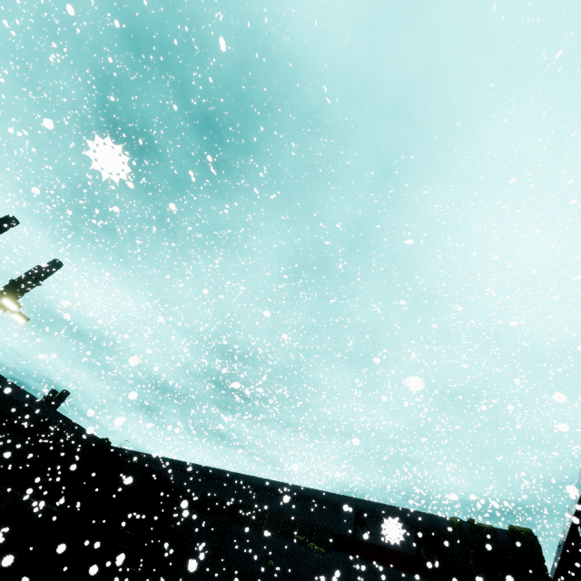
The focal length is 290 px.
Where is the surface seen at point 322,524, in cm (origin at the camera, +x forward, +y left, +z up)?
(2244, -249, -1806)

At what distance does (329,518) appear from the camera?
73.8 feet

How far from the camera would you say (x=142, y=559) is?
2488cm

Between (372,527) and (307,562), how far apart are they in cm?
536

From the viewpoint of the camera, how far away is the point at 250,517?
82.1 ft

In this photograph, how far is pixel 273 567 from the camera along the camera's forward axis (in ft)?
70.9

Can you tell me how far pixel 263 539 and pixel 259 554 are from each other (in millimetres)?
913

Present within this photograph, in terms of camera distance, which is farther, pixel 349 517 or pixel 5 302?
pixel 349 517

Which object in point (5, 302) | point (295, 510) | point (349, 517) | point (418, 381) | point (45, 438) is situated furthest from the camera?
point (45, 438)

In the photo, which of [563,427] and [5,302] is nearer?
[563,427]

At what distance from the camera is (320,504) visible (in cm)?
2333

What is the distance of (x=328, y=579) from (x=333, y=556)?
125cm

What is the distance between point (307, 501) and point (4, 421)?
1249 inches

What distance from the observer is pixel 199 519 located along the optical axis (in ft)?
87.1

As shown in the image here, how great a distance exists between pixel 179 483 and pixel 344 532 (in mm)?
18074

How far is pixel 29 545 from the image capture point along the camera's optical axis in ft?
53.5

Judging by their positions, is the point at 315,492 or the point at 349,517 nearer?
the point at 349,517

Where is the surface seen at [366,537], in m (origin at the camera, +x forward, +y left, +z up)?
(9.40, -2.45, -8.00)

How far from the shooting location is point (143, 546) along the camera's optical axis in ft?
88.8

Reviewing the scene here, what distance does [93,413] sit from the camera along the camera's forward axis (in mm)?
7461

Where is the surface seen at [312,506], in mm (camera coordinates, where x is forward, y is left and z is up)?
(23656, -1811, -17557)

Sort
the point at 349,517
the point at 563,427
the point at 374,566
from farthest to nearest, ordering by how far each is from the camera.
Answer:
the point at 349,517
the point at 374,566
the point at 563,427

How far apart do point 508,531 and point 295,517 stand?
14.6 metres
